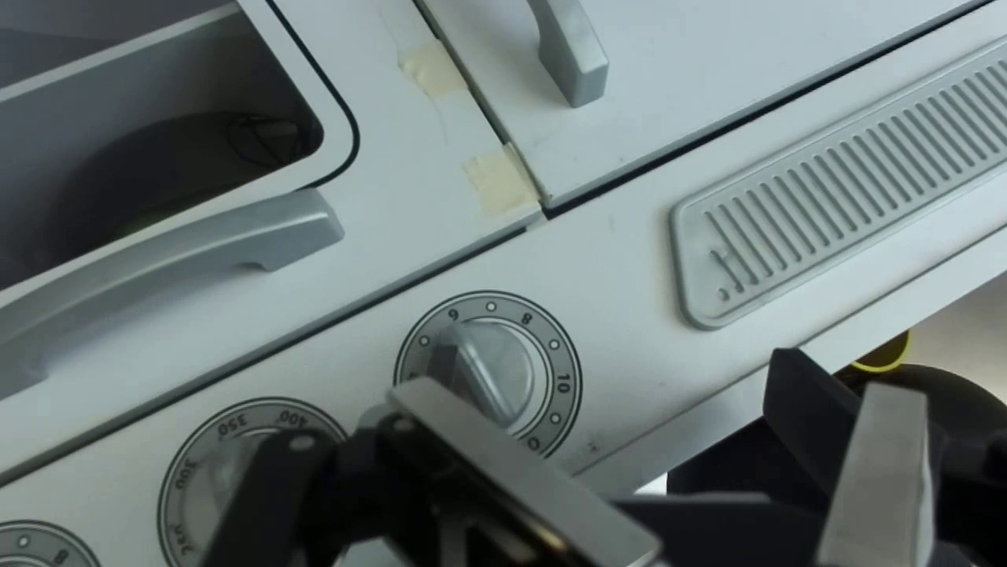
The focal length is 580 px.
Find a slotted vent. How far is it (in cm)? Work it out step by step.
Pixel: (842, 189)
Endpoints: (824, 133), (875, 234)
Apparent size = √((875 − 824)² + (234 − 133)²) = 113 px
Real size ≈ 4.0 cm
Distance = focal length × real size / apparent size = 580 × 4.0 / 113 = 20.5 cm
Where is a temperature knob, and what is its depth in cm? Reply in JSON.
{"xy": [223, 475], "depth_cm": 16.6}
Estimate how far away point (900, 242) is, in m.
0.194
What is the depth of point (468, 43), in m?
0.210
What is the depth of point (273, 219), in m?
0.170
